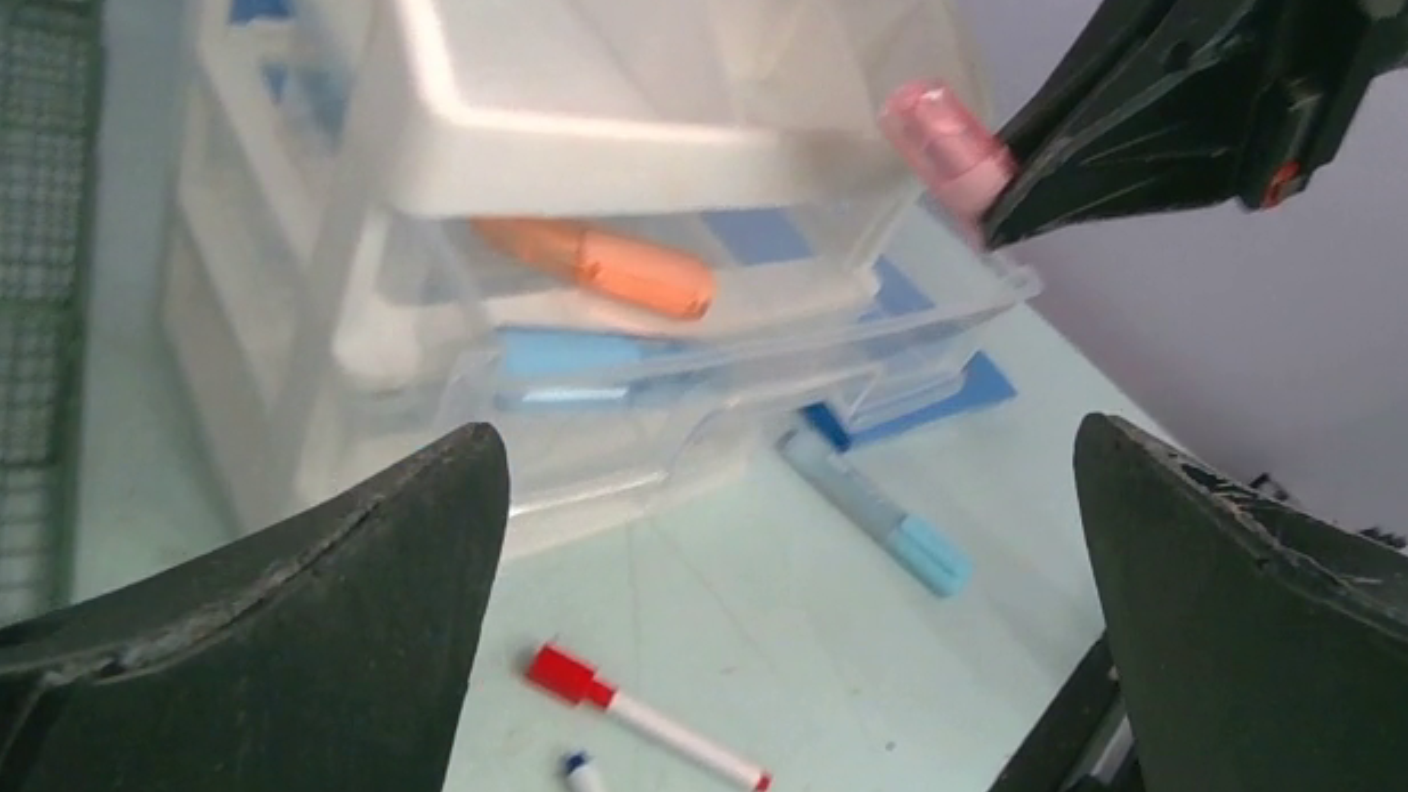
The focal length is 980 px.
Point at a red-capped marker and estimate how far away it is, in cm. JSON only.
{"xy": [562, 672], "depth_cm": 37.5}
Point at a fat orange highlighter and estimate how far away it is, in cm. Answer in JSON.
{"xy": [628, 270], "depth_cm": 33.5}
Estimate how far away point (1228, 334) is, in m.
0.757
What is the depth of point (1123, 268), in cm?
79.1
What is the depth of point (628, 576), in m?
0.433
